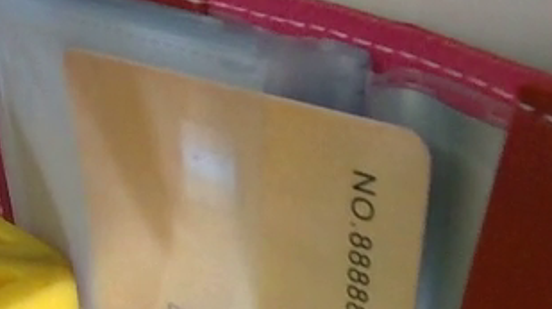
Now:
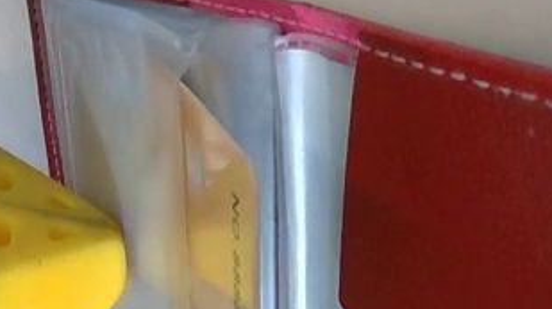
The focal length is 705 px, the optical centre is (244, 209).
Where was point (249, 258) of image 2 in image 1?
out of view
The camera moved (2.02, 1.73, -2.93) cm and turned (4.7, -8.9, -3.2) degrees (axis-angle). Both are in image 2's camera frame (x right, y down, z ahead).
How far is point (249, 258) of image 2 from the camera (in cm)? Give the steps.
Same point in image 1: out of view, so can't triangulate
Depth by eye ~ 11.2 cm
